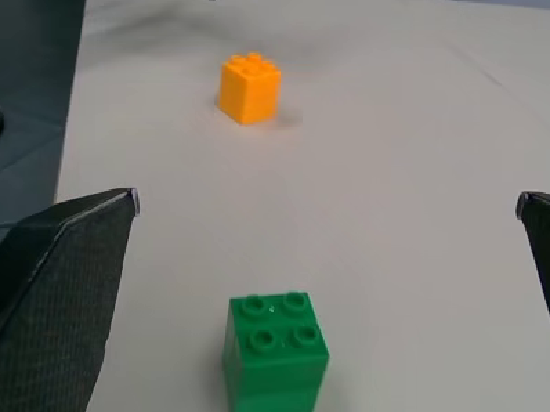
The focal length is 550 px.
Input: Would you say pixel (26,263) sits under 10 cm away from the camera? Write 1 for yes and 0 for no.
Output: 1
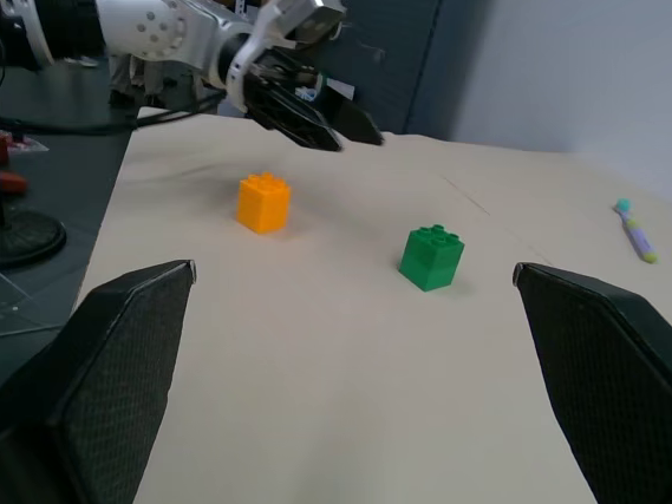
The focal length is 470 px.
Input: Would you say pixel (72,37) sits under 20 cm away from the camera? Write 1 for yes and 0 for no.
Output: 0
